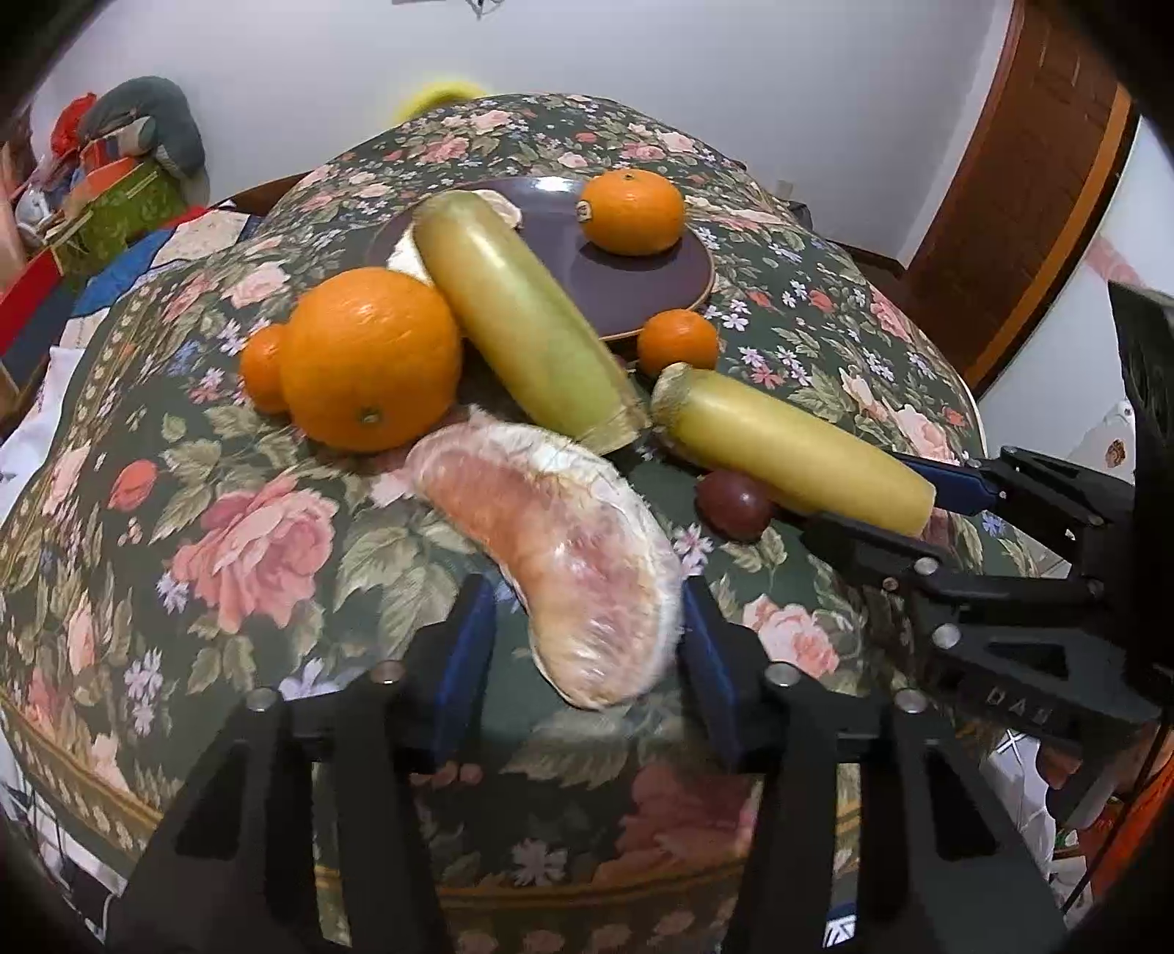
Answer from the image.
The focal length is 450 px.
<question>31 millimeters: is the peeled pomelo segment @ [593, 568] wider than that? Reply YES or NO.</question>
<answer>YES.</answer>
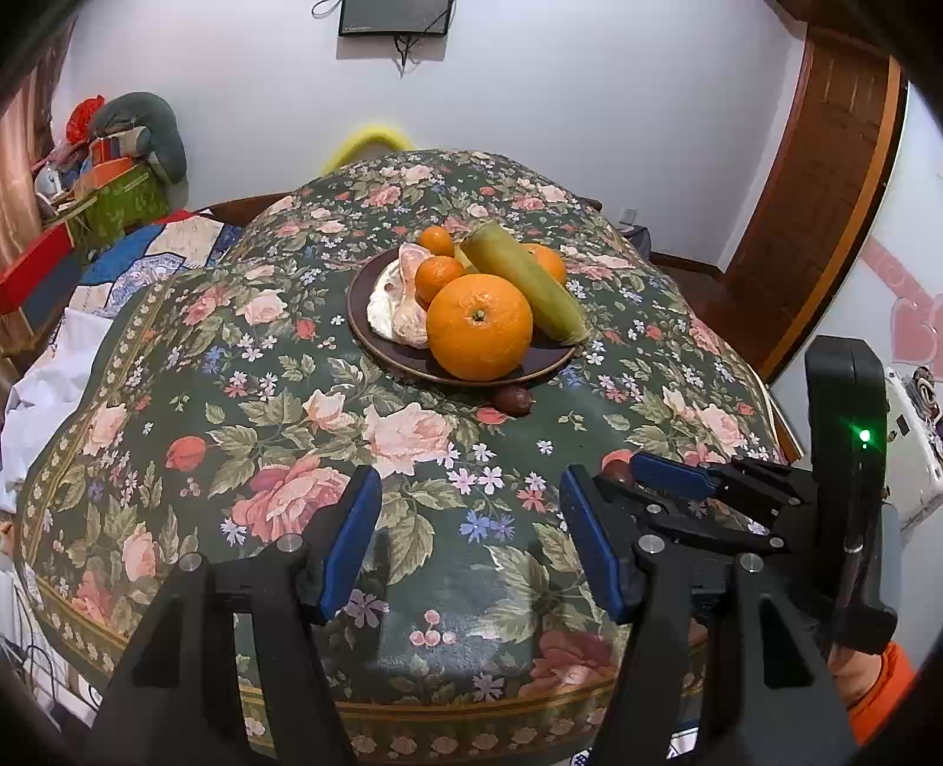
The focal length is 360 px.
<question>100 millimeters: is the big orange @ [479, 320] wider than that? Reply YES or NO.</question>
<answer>NO.</answer>
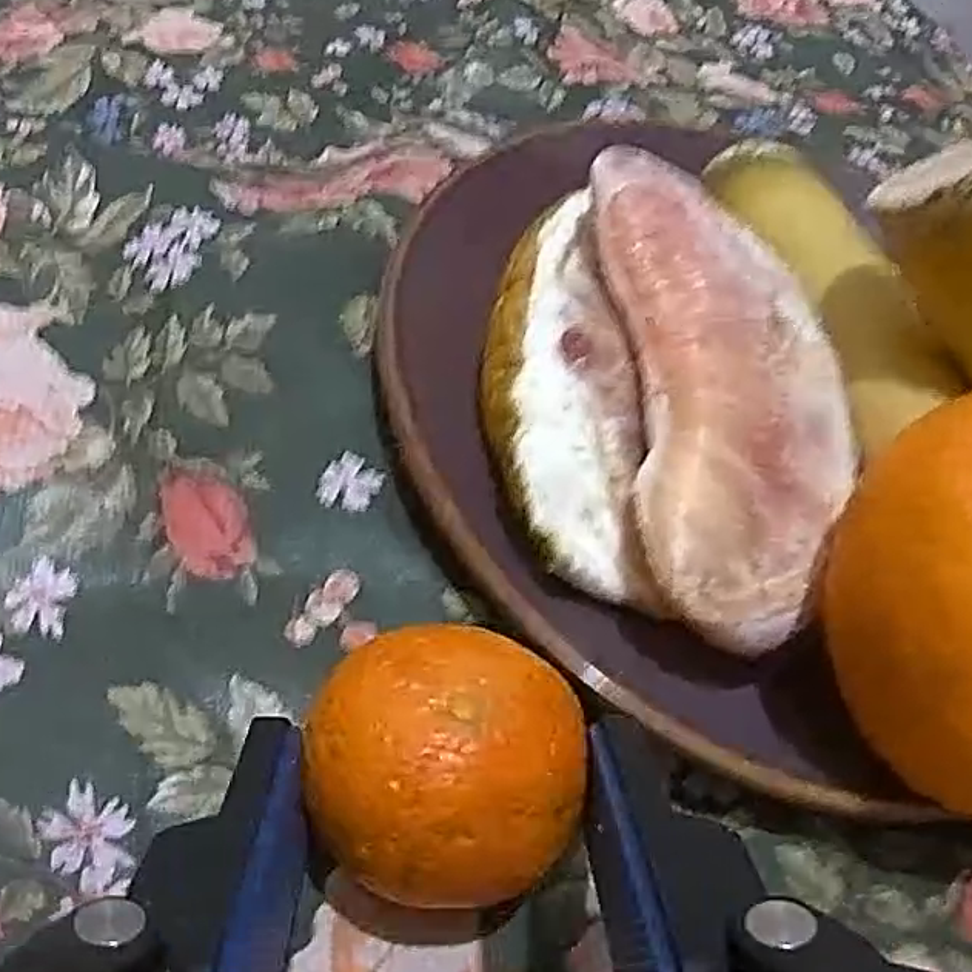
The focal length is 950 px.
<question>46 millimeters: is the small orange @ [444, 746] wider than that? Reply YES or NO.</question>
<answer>NO.</answer>
